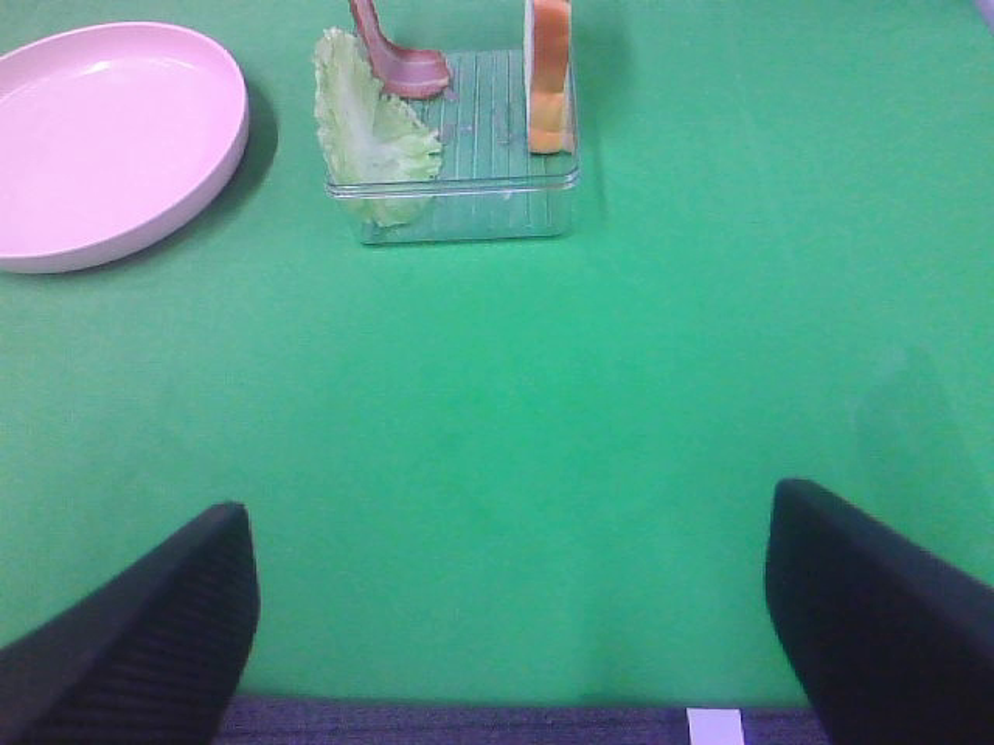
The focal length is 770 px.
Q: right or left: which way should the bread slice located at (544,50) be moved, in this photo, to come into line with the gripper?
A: left
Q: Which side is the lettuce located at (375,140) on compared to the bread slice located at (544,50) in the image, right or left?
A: left
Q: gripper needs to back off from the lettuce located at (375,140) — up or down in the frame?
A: down
